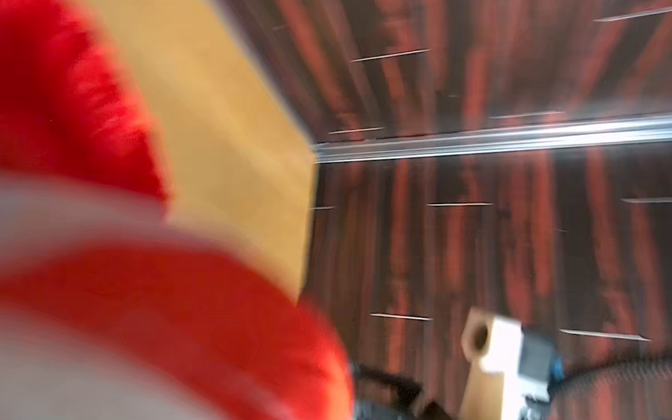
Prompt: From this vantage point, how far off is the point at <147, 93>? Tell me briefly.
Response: Looks like 39.5 cm.

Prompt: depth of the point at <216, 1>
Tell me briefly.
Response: Its depth is about 53.4 cm.

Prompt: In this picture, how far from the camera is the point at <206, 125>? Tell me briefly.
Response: 49.5 cm.

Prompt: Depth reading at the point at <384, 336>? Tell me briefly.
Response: Its depth is about 77.1 cm.

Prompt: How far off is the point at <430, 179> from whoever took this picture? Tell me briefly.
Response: Estimated at 85.3 cm.

